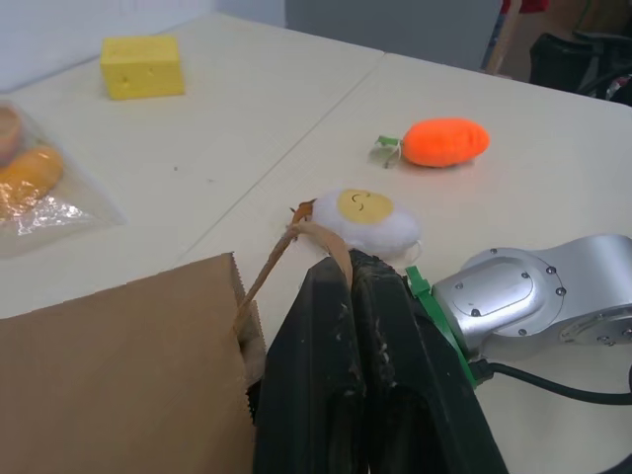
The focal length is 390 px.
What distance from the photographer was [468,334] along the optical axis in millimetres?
207

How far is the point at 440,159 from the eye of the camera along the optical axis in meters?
0.431

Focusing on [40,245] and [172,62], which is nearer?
[40,245]

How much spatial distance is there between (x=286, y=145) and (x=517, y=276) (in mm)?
337

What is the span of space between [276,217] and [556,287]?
25.2cm

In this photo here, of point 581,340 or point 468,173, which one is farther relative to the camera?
point 468,173

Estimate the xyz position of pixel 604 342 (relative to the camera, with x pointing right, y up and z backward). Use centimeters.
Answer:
(17.7, -6.5, -23.4)

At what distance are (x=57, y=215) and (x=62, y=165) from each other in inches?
3.29

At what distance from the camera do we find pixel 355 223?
33.5 cm

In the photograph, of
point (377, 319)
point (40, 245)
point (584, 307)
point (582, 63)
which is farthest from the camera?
point (582, 63)

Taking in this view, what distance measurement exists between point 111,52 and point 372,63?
423 millimetres

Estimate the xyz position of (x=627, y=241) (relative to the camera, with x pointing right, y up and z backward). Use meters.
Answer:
(0.181, -0.003, -0.222)

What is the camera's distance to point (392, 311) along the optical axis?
0.219ft

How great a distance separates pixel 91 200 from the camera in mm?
391

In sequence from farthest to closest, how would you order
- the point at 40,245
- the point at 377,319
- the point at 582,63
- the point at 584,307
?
the point at 582,63 → the point at 40,245 → the point at 584,307 → the point at 377,319

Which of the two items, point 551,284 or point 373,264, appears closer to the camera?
point 373,264

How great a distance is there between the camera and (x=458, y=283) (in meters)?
0.223

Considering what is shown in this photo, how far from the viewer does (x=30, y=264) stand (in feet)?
1.085

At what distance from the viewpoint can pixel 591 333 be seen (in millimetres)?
221

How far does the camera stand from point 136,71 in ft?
1.790

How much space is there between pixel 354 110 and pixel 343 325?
21.18 inches

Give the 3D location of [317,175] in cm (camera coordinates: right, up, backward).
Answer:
(0.4, 7.0, -44.5)

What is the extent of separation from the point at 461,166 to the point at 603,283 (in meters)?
0.278
